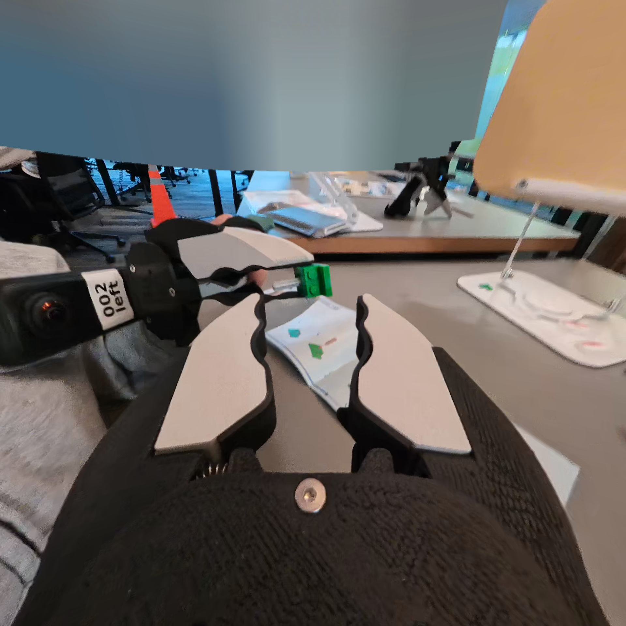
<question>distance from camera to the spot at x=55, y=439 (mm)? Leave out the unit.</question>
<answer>151</answer>
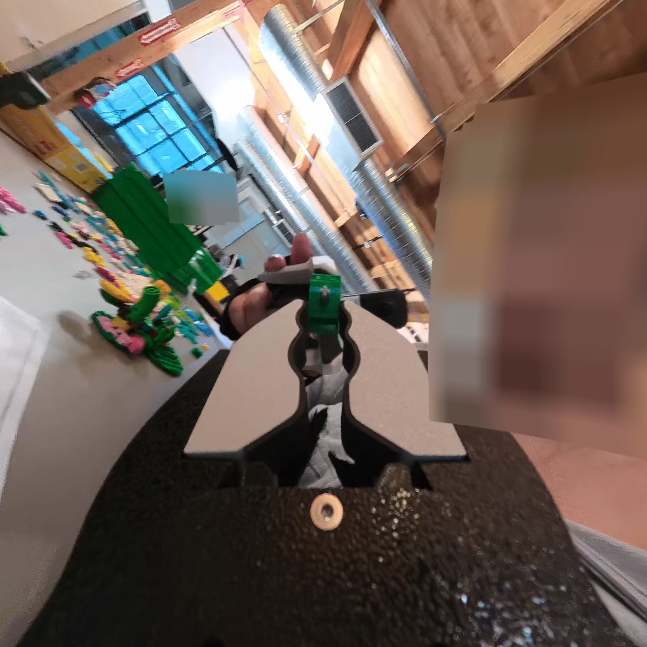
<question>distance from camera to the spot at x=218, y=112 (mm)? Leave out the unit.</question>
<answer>4376</answer>
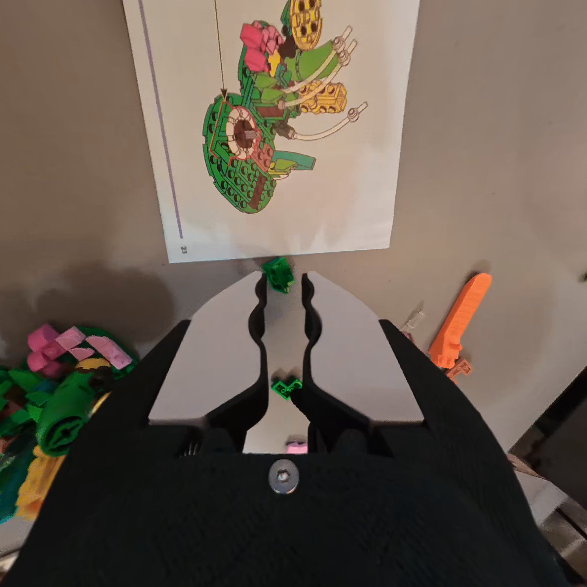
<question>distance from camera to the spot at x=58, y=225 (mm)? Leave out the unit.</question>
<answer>120</answer>
